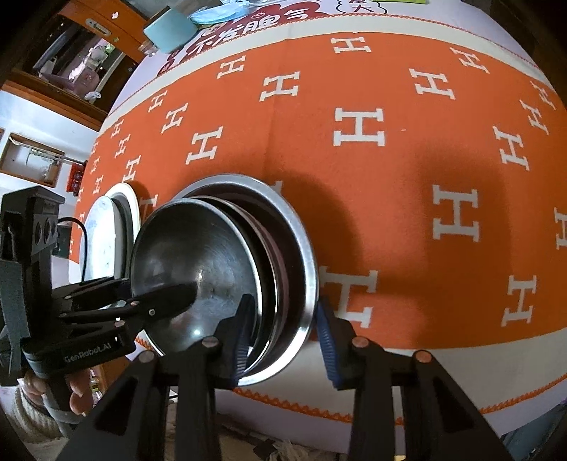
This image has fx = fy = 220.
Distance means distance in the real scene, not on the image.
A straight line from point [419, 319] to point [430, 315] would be 1.0 centimetres long.
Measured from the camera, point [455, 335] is 12.0 centimetres away.
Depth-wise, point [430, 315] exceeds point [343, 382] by 6.8 centimetres.
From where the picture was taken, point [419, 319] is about 13.4 centimetres away.
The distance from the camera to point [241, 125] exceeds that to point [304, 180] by 3.2 centimetres.
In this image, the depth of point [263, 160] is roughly 19.4 centimetres.
